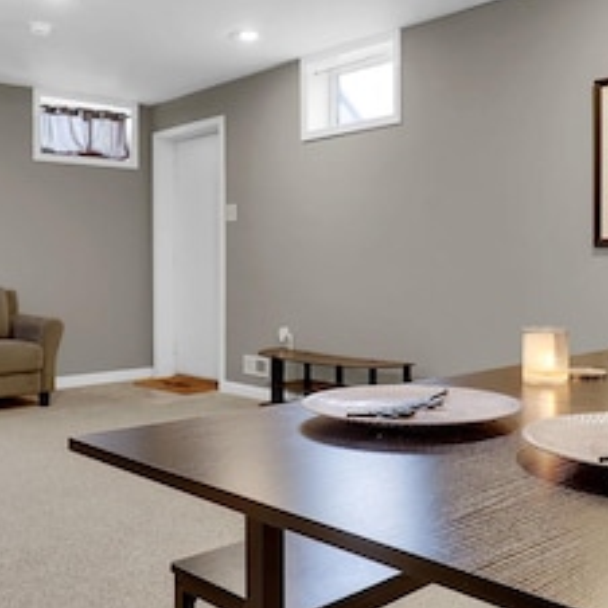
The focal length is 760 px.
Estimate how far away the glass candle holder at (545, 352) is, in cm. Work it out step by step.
Endpoints: (546, 326), (546, 386)
Real size ≈ 11.3 cm
Apparent size = 386 − 326 = 60 px
Distance from the camera = focal length × real size ÷ apparent size = 760 × 11.3 ÷ 60 = 143.1 cm
